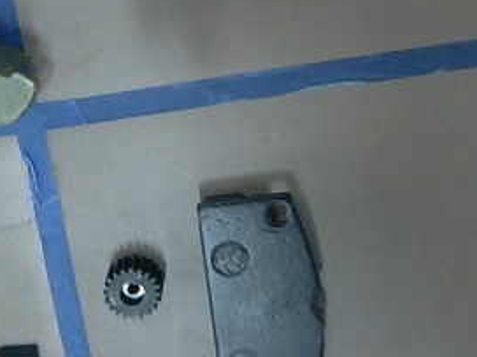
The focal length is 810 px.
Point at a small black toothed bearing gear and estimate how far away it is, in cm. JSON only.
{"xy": [135, 277], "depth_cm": 29.2}
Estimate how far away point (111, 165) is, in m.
0.292
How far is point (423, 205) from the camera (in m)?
0.295
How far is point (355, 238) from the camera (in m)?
0.299
